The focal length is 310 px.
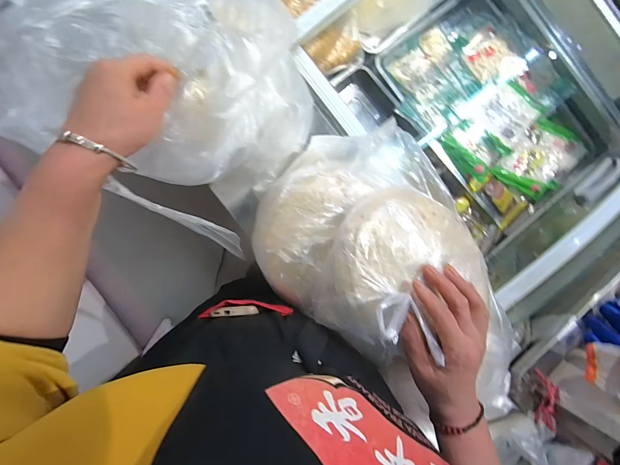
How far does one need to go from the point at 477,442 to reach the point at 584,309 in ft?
1.082

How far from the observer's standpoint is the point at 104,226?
1.010 meters

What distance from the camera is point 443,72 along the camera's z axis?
779 mm

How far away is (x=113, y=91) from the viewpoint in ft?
0.883

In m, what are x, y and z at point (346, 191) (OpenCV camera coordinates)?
(0.051, -0.057, 0.422)

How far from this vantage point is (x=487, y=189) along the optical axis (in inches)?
30.44

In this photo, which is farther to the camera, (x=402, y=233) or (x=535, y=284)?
(x=535, y=284)

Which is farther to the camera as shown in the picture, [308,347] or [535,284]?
[535,284]

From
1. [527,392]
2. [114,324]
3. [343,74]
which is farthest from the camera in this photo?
[114,324]

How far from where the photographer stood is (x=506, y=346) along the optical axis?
421 millimetres

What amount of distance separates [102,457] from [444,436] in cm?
31.7

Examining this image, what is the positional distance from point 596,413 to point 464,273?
26.5cm

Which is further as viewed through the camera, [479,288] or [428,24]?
[428,24]

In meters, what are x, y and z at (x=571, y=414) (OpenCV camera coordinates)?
(0.361, 0.250, 0.426)

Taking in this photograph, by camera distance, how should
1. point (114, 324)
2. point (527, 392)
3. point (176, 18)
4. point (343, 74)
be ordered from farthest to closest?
point (114, 324)
point (343, 74)
point (527, 392)
point (176, 18)

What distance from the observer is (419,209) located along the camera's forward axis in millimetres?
368

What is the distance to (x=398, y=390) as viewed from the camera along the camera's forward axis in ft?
1.293

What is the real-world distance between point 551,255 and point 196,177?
0.616 meters

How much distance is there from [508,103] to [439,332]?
28.82 inches

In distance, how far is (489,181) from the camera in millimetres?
780

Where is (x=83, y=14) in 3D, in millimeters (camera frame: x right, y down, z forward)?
(-232, -223, 308)

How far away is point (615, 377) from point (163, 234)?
1.184 meters

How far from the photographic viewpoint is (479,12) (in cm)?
80.9
